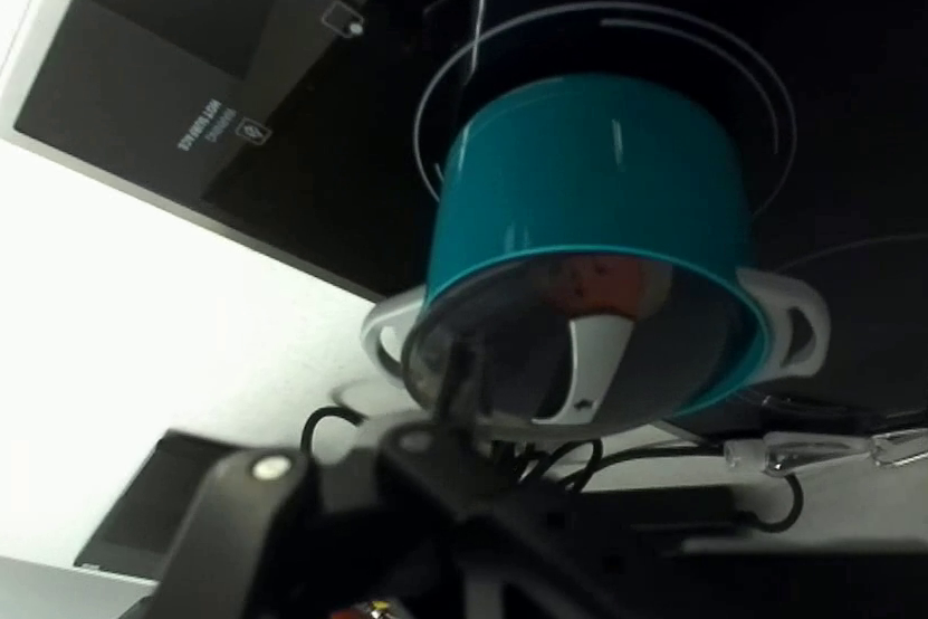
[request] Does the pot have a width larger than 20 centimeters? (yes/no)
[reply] No.
